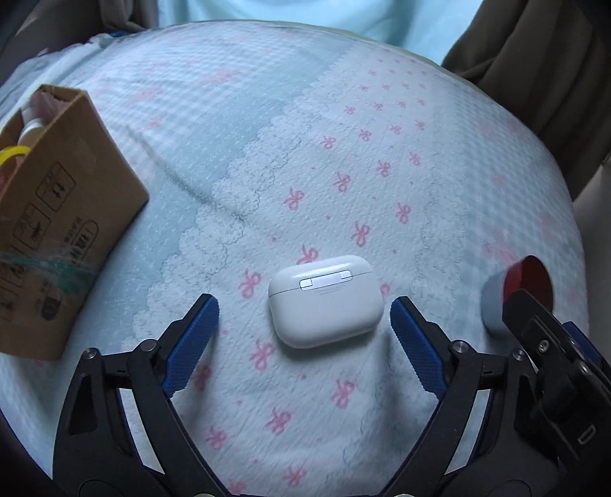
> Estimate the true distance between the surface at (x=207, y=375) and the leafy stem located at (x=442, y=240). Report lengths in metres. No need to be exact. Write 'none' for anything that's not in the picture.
none
